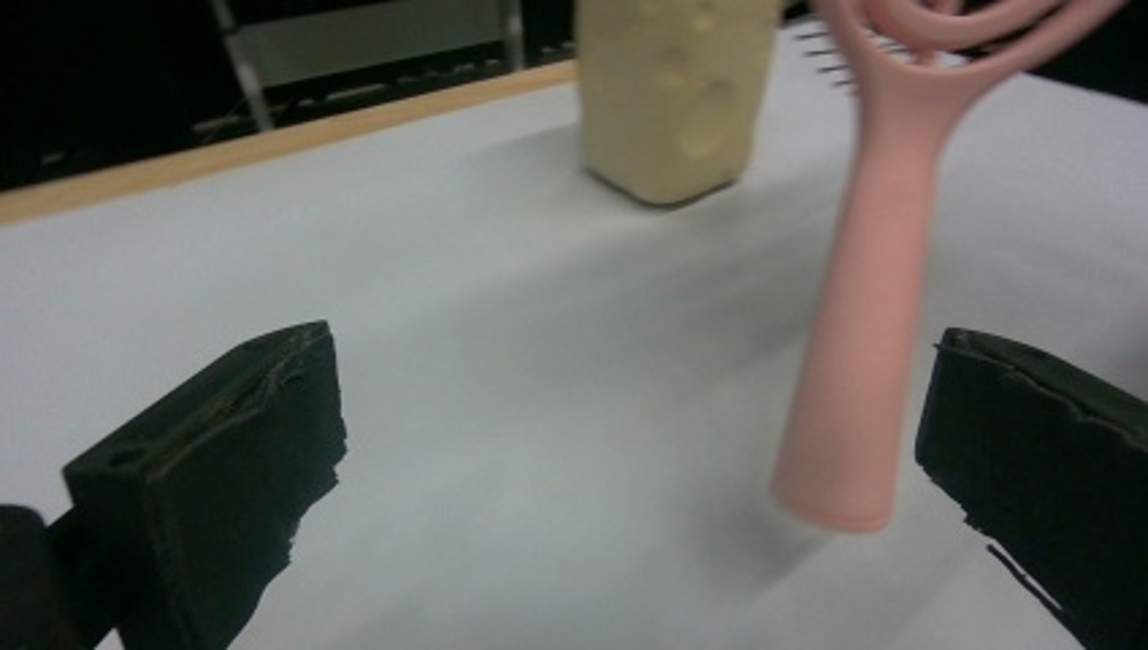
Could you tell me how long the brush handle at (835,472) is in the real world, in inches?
4.2 inches
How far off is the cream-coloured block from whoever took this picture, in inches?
10.6 inches
